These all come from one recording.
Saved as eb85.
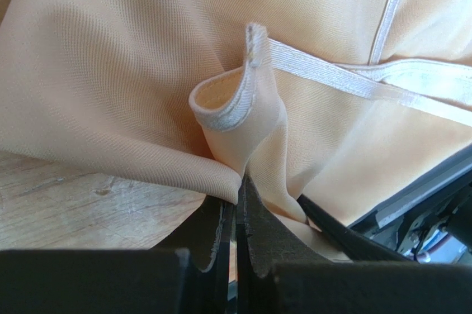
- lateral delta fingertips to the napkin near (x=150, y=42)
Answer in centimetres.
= 2.4 to the left
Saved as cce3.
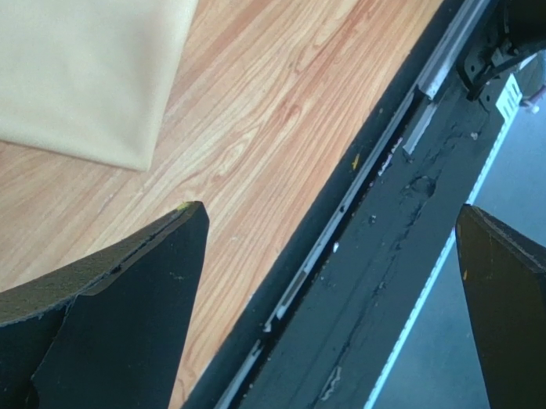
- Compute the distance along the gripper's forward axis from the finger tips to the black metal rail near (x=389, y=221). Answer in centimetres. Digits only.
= 14.8
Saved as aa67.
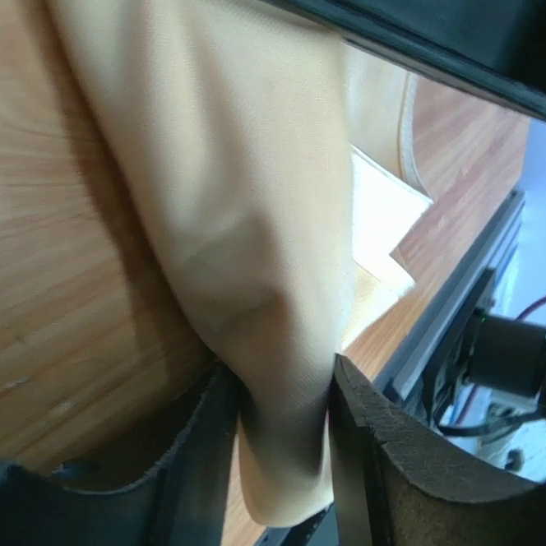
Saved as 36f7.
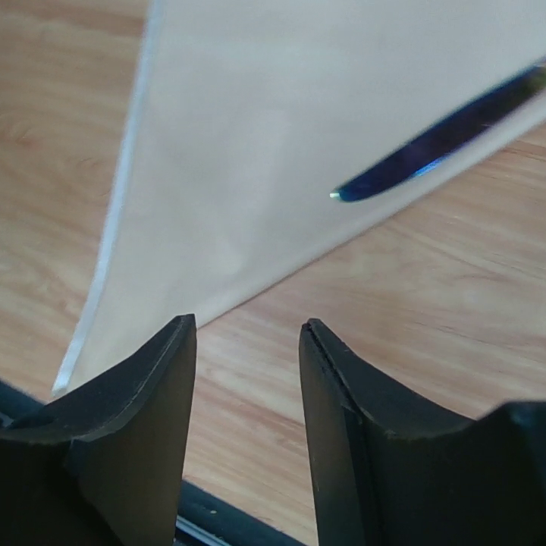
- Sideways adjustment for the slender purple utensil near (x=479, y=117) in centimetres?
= 12.1 to the right
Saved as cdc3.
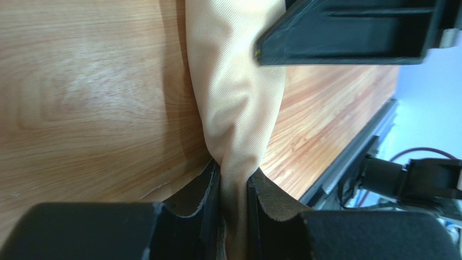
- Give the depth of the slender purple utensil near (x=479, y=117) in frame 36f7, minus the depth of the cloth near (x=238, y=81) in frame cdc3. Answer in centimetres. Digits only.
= 13.4
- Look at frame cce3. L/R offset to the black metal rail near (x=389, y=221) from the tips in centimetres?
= 4.6 to the right
